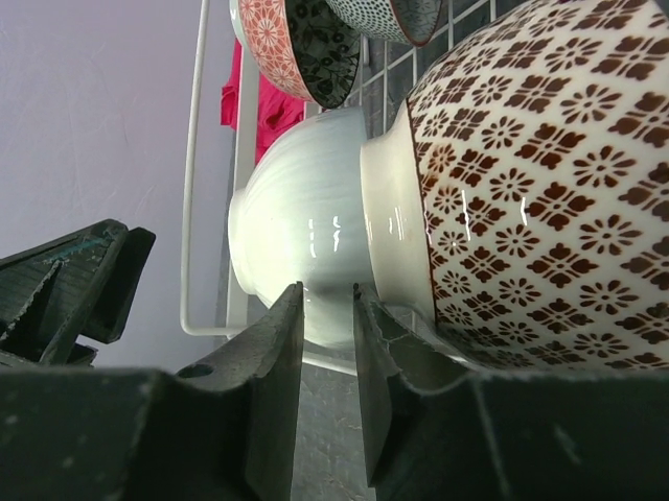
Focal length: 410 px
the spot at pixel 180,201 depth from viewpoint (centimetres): 65.9
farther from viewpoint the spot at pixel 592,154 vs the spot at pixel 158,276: spot at pixel 158,276
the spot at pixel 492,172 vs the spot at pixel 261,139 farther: spot at pixel 261,139
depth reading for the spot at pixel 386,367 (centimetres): 7.6
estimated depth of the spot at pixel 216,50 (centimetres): 66.9
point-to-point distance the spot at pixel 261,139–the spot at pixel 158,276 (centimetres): 30.3
